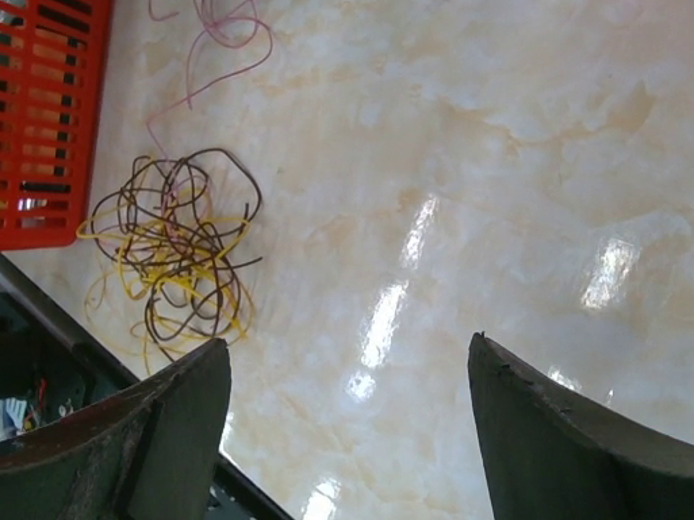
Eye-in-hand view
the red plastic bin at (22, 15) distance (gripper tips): 40.4 cm
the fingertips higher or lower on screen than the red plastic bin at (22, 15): lower
